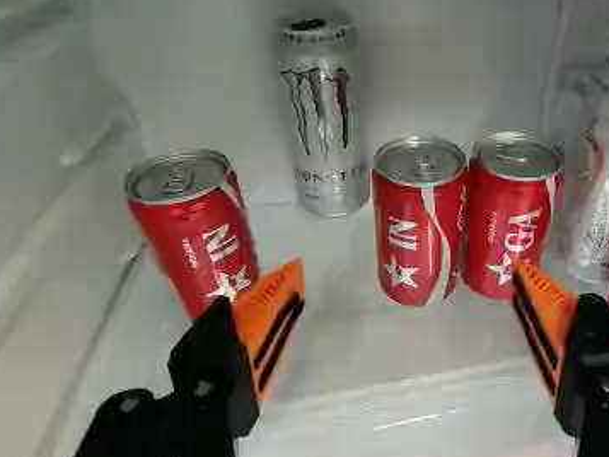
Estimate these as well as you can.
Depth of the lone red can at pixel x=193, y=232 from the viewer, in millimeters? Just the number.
242
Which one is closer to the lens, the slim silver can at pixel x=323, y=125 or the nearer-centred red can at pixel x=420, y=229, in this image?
nearer-centred red can
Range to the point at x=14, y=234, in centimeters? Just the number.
24.7
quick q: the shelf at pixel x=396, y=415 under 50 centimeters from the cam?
Yep.
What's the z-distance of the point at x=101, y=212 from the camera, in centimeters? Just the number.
32.1
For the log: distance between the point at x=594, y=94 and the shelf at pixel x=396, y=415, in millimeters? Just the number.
214
